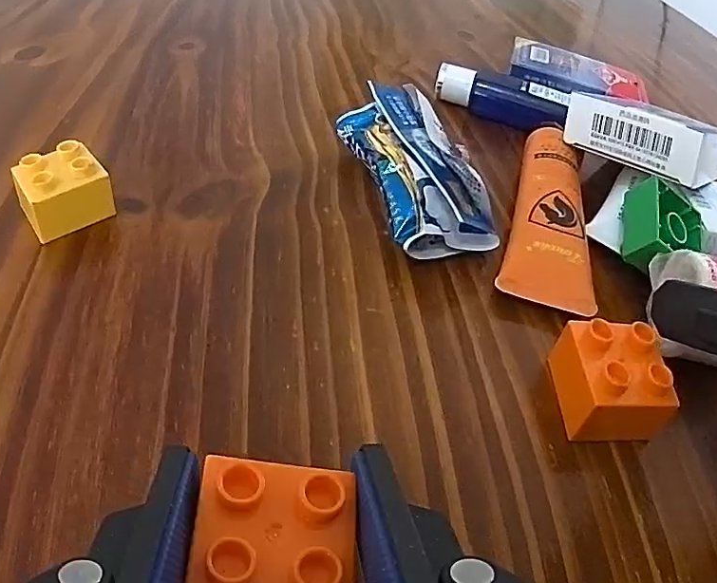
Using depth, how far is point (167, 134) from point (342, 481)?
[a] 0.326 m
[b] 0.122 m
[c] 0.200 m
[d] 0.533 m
c
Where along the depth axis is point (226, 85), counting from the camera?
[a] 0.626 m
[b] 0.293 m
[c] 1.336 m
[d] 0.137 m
b
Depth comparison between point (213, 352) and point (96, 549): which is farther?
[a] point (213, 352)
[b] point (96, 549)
a
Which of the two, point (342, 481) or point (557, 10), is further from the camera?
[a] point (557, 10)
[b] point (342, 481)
a
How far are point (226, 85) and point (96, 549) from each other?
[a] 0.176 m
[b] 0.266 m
b
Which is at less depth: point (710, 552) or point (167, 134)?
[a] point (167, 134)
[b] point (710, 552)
b
